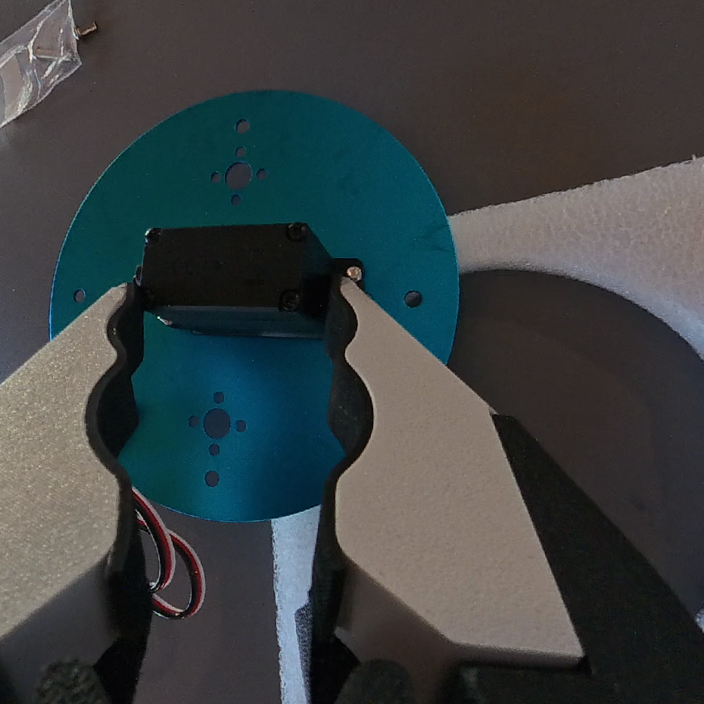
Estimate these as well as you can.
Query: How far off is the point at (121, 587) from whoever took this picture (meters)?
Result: Approximately 0.069 meters.
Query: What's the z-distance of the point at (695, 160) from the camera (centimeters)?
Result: Depth: 14.8 centimeters.
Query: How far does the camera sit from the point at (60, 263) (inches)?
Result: It's 7.0 inches away.
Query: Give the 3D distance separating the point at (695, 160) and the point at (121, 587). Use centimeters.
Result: Approximately 14.5 centimeters.
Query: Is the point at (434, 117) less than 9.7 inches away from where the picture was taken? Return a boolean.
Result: True
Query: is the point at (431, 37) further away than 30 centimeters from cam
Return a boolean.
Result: False
